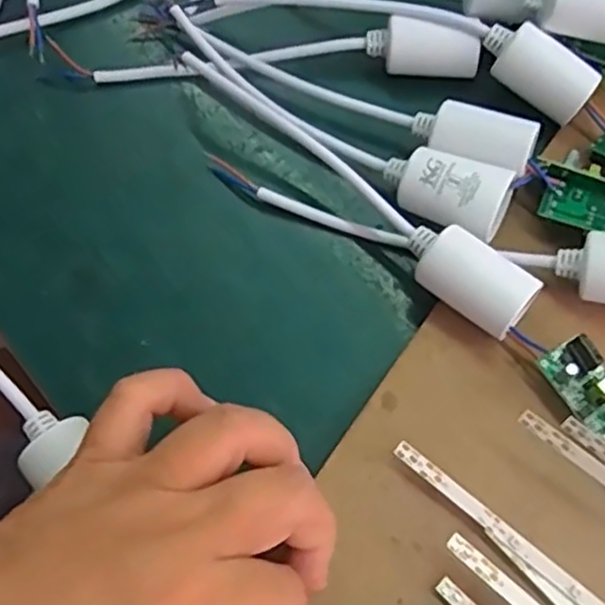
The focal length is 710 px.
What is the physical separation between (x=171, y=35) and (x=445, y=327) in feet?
0.676

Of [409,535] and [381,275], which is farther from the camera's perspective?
[381,275]

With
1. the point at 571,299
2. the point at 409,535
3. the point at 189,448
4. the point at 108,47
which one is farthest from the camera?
the point at 108,47

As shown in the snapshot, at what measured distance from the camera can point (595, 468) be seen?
0.788ft

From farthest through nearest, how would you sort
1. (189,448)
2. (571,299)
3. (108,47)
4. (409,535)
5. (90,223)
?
(108,47), (90,223), (571,299), (409,535), (189,448)

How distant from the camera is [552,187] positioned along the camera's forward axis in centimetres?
29.7

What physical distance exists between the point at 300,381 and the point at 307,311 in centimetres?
3.0

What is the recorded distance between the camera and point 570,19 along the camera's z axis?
1.004 feet

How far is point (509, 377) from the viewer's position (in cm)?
27.8

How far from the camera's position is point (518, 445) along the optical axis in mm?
266

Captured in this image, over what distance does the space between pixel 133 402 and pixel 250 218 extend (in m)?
0.115

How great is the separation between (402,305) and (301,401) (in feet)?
0.192

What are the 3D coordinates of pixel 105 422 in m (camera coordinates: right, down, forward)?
(-0.063, 0.038, 0.232)

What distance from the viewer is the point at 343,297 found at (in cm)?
30.1

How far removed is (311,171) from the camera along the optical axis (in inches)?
12.99

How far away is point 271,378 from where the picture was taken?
0.291 m

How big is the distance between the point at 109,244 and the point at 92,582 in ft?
0.528

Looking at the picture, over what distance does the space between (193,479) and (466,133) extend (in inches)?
7.10

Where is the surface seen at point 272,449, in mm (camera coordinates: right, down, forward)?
(-10, 48, 234)

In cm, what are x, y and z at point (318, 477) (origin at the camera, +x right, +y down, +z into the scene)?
(0.6, 6.4, 26.4)

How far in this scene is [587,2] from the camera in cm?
30.0

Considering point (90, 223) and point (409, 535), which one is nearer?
point (409, 535)

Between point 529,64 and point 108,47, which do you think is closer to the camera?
point 529,64
